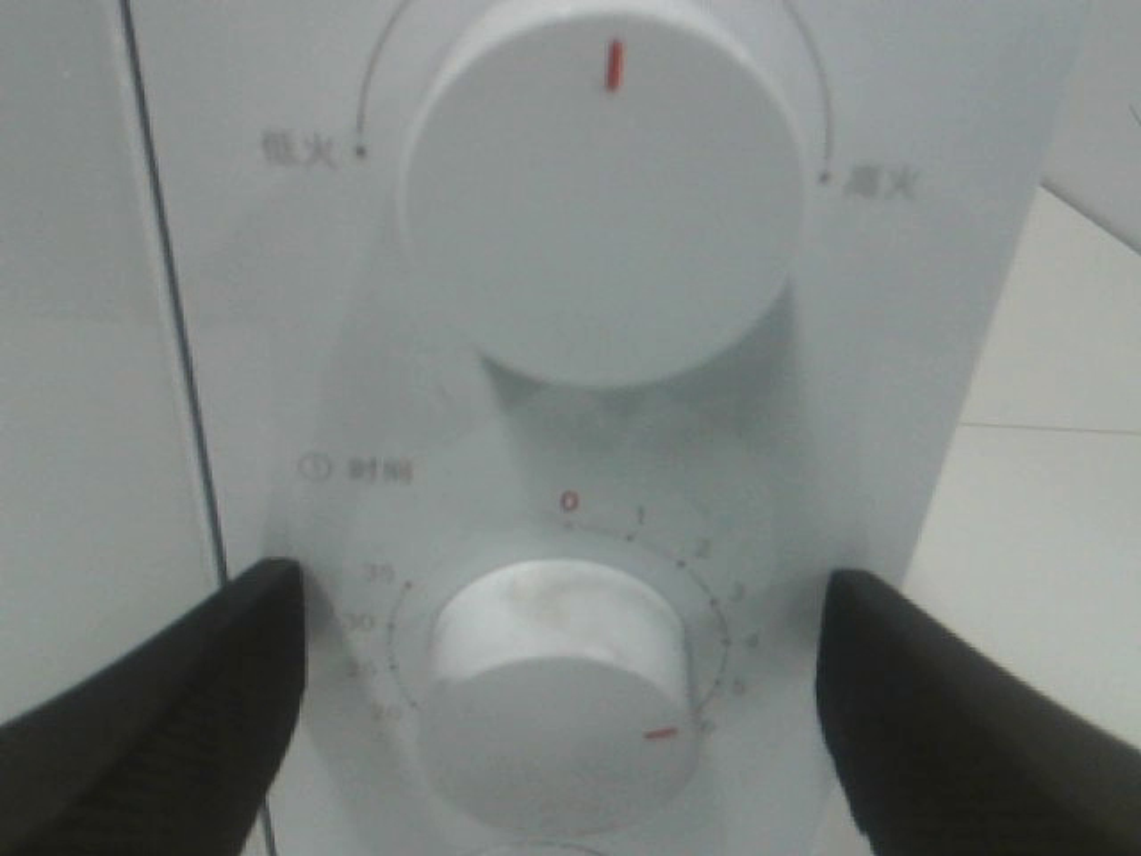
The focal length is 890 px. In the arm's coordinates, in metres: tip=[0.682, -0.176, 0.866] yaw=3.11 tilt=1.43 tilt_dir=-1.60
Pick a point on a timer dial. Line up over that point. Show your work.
Timer dial: pixel (551, 687)
Going straight down, the gripper lands at: (573, 628)
Error right in the image ≈ -0.003 m
Error up in the image ≈ -0.011 m
Image right, in the arm's axes = (cos(yaw), sin(yaw)) = (cos(3.11), sin(3.11)) = (-1.000, 0.032)
Image up, in the arm's axes = (-sin(yaw), cos(yaw)) = (-0.032, -1.000)
Move = error right × image right + error up × image up = -0.003 × (-1.000, 0.032) + (-0.011) × (-0.032, -1.000) = (0.003, 0.011) m
Goal = tip + move = (0.682, -0.176) + (0.003, 0.011) = (0.685, -0.165) m
Length of the move = √(0.003² + 0.011²) = 0.011 m
Lined up already (within 0.02 m)? 0.011 < 0.02, so yes
